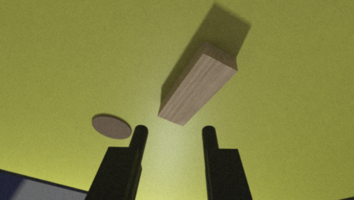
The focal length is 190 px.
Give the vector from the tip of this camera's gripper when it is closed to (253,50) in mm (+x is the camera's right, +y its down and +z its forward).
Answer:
(104, -93, 81)

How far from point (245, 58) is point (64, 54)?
0.900 ft

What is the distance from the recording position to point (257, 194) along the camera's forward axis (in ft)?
2.120

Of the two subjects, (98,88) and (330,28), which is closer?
(330,28)

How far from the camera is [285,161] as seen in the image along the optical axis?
45.7cm

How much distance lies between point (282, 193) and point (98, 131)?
1.925ft

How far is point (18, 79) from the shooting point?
1.184ft

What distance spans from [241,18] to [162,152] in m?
0.384

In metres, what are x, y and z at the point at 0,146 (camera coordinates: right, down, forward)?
(-0.576, 0.153, 0.624)

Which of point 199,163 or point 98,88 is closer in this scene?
point 98,88

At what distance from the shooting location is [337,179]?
19.29 inches

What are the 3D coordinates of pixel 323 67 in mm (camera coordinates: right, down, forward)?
(198, -44, 260)

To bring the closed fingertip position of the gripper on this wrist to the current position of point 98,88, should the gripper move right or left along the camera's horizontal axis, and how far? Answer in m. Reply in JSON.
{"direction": "left", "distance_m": 0.142}

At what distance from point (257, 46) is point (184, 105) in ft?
0.450

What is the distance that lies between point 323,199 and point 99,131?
69.7 cm

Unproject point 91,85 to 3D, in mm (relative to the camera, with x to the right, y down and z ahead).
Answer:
(-155, -26, 347)

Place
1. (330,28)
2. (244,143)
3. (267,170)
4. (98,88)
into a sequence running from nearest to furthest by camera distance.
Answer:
(330,28), (98,88), (244,143), (267,170)

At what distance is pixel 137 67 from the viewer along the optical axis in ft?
0.992

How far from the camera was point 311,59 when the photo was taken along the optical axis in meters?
0.254

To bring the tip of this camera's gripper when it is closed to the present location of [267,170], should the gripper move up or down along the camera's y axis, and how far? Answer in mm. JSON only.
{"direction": "down", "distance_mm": 157}

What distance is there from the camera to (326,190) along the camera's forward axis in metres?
0.547

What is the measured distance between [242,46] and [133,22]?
0.479ft

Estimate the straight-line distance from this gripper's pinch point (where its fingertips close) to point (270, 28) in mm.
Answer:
171

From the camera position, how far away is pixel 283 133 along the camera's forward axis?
377 mm

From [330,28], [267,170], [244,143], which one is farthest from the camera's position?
[267,170]

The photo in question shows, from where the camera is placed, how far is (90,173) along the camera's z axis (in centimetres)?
70.3

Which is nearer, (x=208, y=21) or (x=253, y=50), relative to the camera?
(x=208, y=21)
